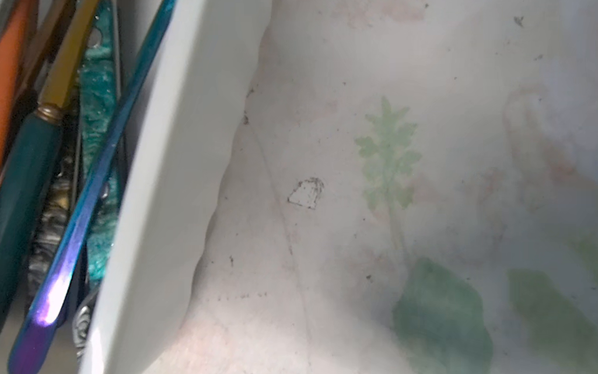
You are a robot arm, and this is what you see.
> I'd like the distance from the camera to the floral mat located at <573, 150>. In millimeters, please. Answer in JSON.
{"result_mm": 124}
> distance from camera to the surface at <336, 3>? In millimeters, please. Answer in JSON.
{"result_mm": 138}
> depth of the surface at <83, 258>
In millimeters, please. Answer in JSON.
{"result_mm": 136}
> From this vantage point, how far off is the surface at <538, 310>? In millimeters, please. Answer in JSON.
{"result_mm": 126}
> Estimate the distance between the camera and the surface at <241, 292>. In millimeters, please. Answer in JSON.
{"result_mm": 145}
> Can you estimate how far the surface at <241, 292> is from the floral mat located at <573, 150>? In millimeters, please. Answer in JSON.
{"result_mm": 122}
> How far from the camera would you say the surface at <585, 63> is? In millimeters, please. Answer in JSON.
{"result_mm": 123}
